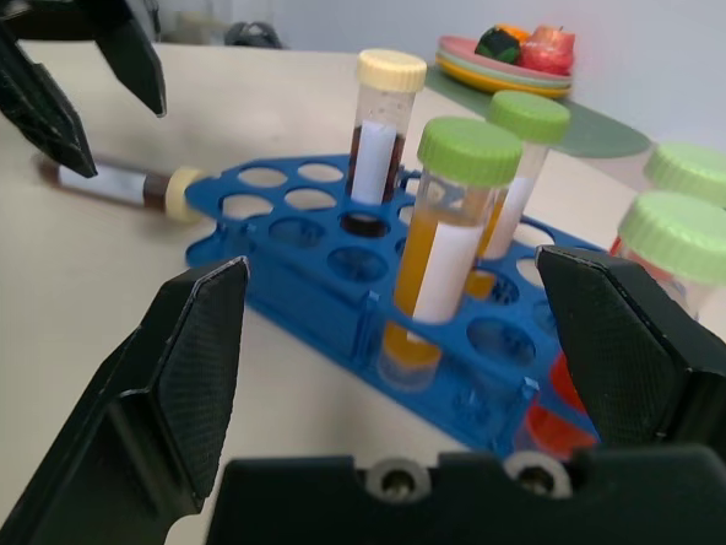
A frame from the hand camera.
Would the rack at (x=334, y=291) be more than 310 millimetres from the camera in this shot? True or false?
False.
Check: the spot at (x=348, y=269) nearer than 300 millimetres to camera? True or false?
True.
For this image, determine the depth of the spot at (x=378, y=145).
It's 242 millimetres away.
